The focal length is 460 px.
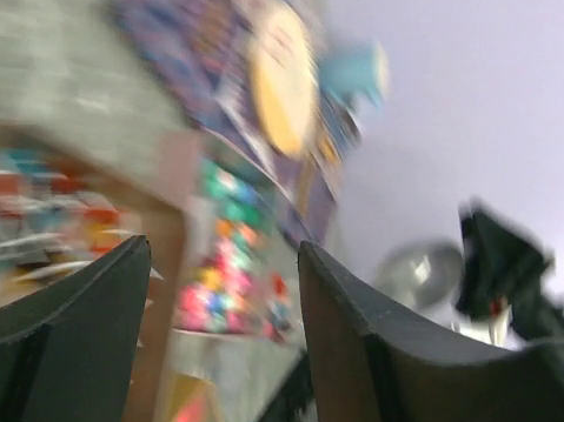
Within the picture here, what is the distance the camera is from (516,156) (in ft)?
2.716

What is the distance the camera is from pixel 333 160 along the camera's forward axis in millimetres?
873

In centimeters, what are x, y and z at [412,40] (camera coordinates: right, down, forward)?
(23.2, -30.5, 83.2)

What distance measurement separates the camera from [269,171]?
61.2 cm

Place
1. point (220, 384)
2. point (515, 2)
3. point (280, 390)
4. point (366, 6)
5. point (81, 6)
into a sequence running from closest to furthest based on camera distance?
1. point (81, 6)
2. point (220, 384)
3. point (280, 390)
4. point (515, 2)
5. point (366, 6)

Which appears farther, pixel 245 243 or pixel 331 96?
pixel 331 96

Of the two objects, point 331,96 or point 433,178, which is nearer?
point 331,96

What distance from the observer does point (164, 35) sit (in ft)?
1.302

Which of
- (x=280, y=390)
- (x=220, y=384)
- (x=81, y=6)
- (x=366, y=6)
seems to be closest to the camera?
(x=81, y=6)

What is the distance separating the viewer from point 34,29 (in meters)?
0.280

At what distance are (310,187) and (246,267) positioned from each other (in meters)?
0.275

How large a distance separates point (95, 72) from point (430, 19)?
0.666 metres

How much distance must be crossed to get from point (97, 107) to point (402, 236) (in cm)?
73.2

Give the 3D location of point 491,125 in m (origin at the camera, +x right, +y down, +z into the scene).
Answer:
(0.363, -0.150, 0.827)

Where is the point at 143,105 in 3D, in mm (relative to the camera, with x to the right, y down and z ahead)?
(-118, -90, 380)

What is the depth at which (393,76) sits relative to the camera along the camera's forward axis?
2.827 ft

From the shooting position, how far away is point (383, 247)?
967mm

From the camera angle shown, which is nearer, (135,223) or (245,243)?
(135,223)

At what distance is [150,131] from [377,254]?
682 mm

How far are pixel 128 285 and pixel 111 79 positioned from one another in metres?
0.275

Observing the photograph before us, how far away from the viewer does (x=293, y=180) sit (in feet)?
2.258

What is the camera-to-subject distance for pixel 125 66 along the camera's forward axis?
35.9 cm

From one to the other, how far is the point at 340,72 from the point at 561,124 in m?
0.372
